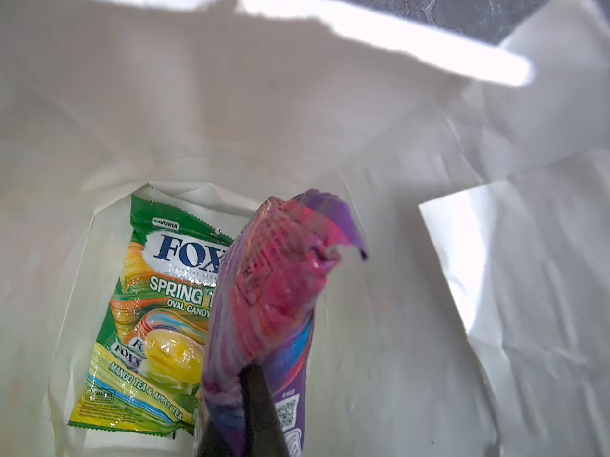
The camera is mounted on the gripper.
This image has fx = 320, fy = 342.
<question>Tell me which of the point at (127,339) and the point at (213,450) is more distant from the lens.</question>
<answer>The point at (127,339).</answer>
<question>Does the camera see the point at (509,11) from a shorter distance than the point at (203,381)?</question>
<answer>No.</answer>
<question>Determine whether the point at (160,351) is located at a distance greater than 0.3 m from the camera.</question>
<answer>No.</answer>
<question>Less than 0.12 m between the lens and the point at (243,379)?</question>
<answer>Yes.</answer>
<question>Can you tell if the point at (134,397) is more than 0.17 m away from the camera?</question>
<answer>Yes.</answer>
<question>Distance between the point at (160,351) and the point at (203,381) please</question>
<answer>0.177 m.</answer>
